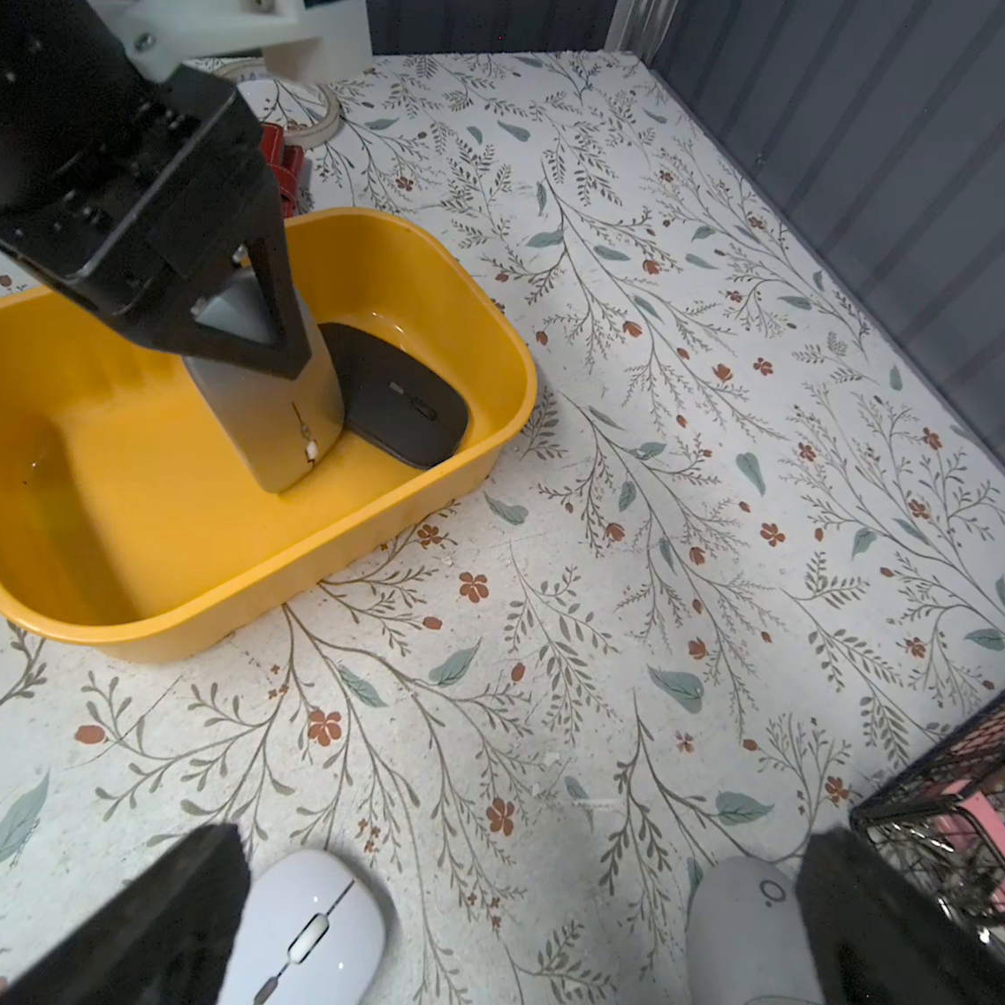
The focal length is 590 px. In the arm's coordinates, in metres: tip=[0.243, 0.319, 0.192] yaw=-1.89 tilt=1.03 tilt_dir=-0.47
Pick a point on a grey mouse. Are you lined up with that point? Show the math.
Grey mouse: at (266, 414)
Where the gripper would land, going straight down: (422, 889)
Gap right in the picture ≈ -0.092 m
Gap up in the picture ≈ 0.168 m
Picture right, in the arm's axes = (cos(yaw), sin(yaw)) = (cos(-1.89), sin(-1.89)) = (-0.314, -0.949)
Picture up, in the arm's axes = (-sin(yaw), cos(yaw)) = (0.949, -0.314)
Move = gap right · picture right + gap up · picture up = -0.092 · (-0.314, -0.949) + 0.168 · (0.949, -0.314) = (0.188, 0.035) m
Target = tip + move = (0.243, 0.319) + (0.188, 0.035) = (0.431, 0.354) m
Length of the move = √(0.188² + 0.035²) = 0.191 m
Lined up (within 0.02 m)? 0.191 ≥ 0.02, so no
